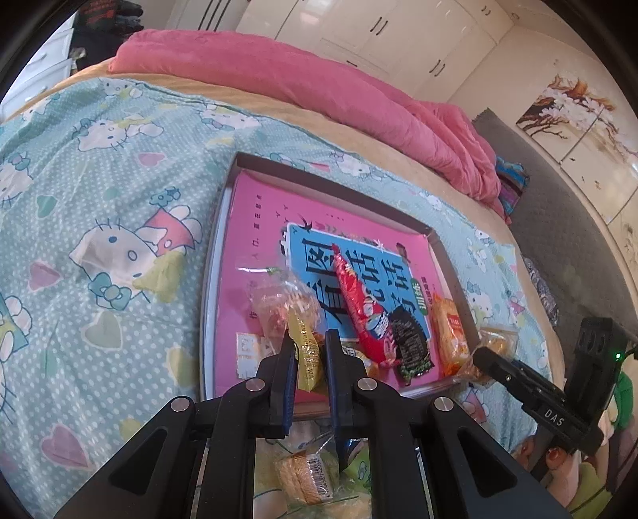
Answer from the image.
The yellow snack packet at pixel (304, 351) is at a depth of 11.6cm.
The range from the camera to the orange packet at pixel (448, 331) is 23.9cm.
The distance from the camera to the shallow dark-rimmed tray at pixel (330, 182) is 26.6cm.
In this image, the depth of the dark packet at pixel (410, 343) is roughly 19.8cm.
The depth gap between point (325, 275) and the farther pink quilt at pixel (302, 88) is 20.3cm.
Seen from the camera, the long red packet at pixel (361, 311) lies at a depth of 18.0cm.
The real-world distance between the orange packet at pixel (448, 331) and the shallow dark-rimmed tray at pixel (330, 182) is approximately 21.4cm.
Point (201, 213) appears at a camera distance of 18.4cm.
